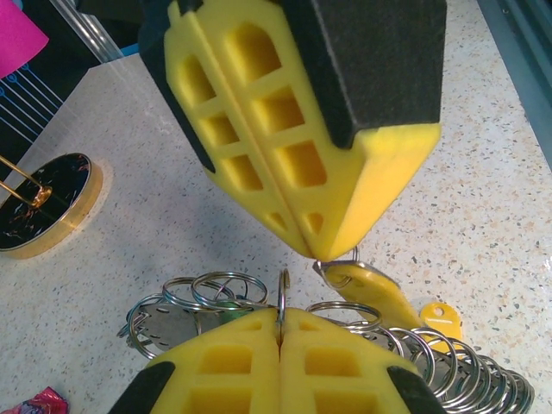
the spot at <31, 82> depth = 0.599 meters
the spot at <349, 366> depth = 0.071 meters
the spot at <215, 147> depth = 0.082 meters
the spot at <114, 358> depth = 0.273 meters
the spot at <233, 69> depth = 0.064 meters
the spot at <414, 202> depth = 0.259 meters
